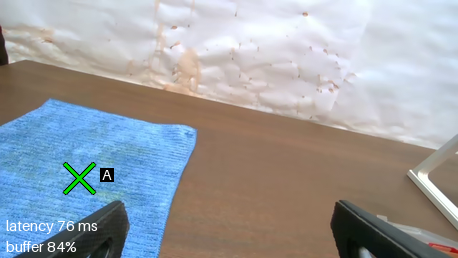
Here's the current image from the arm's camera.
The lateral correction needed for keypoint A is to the left.
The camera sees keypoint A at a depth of 307 mm.
